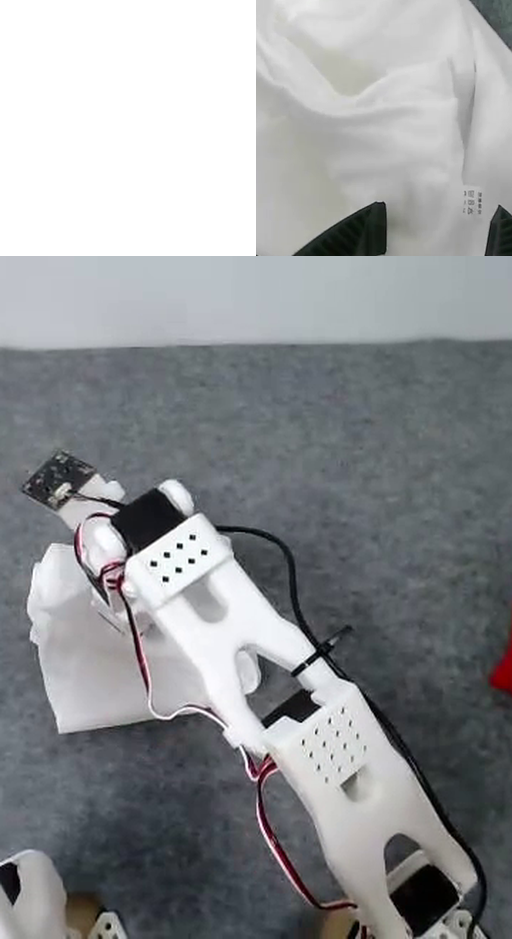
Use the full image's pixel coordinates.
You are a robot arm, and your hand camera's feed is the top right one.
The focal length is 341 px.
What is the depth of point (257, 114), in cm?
13.7
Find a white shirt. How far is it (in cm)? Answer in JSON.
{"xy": [348, 127], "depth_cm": 12.8}
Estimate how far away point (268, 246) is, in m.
0.151
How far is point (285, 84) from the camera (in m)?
0.126
